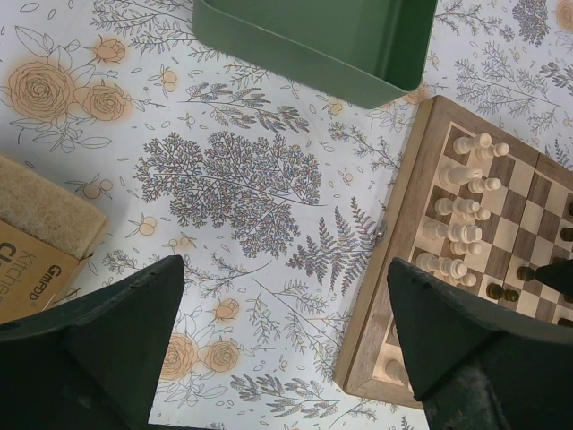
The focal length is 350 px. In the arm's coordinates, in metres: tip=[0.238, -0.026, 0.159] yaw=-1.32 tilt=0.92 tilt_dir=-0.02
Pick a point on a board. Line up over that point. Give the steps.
Board: pixel (520, 233)
Spot straight below the gripper: (226, 242)
Offset right in the picture ≈ 0.303 m
Offset up in the picture ≈ 0.007 m
Picture right, in the arm's axes = (cos(yaw), sin(yaw)) = (cos(-1.32), sin(-1.32)) = (0.248, -0.969)
Picture up, in the arm's axes = (-sin(yaw), cos(yaw)) = (0.969, 0.248)
Move = offset right * picture right + offset up * picture up = 0.303 * (0.248, -0.969) + 0.007 * (0.969, 0.248) = (0.082, -0.292) m
Goal = tip + move = (0.238, -0.026) + (0.082, -0.292) = (0.320, -0.318) m
Length of the move = sqrt(0.082^2 + (-0.292)^2) = 0.303 m
Lined up before moving (within 0.02 m)? 0.303 >= 0.02, so no
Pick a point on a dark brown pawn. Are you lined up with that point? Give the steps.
Dark brown pawn: pixel (494, 291)
Spot straight below the gripper: (226, 242)
Offset right in the picture ≈ 0.264 m
Offset up in the picture ≈ -0.051 m
Picture right, in the arm's axes = (cos(yaw), sin(yaw)) = (cos(-1.32), sin(-1.32)) = (0.248, -0.969)
Picture up, in the arm's axes = (-sin(yaw), cos(yaw)) = (0.969, 0.248)
Move = offset right * picture right + offset up * picture up = 0.264 * (0.248, -0.969) + (-0.051) * (0.969, 0.248) = (0.016, -0.268) m
Goal = tip + move = (0.238, -0.026) + (0.016, -0.268) = (0.254, -0.294) m
Length of the move = sqrt(0.016^2 + (-0.268)^2) = 0.268 m
Lined up (within 0.02 m)? 0.268 >= 0.02, so no
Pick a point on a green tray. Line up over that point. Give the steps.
Green tray: pixel (356, 49)
Spot straight below the gripper: (226, 242)
Offset right in the picture ≈ 0.117 m
Offset up in the picture ≈ 0.178 m
Picture right, in the arm's axes = (cos(yaw), sin(yaw)) = (cos(-1.32), sin(-1.32)) = (0.248, -0.969)
Picture up, in the arm's axes = (-sin(yaw), cos(yaw)) = (0.969, 0.248)
Move = offset right * picture right + offset up * picture up = 0.117 * (0.248, -0.969) + 0.178 * (0.969, 0.248) = (0.201, -0.069) m
Goal = tip + move = (0.238, -0.026) + (0.201, -0.069) = (0.439, -0.095) m
Length of the move = sqrt(0.201^2 + (-0.069)^2) = 0.213 m
Lined up before moving (within 0.02 m)? 0.213 >= 0.02, so no
